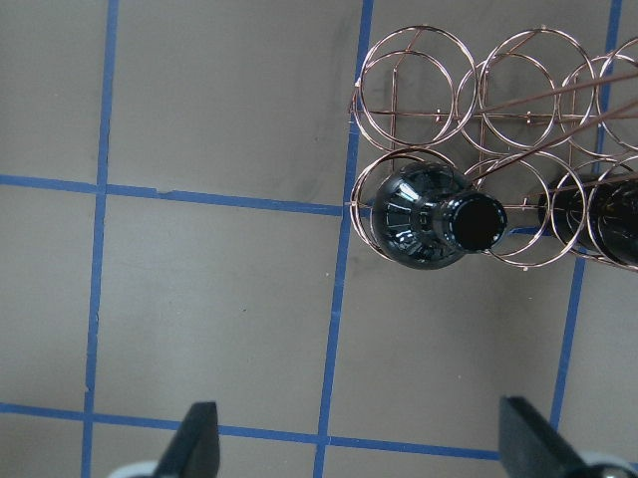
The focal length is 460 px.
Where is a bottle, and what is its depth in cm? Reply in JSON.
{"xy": [431, 219], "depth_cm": 24.8}
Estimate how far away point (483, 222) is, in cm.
20.3
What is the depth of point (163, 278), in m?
0.464
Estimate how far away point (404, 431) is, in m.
0.479
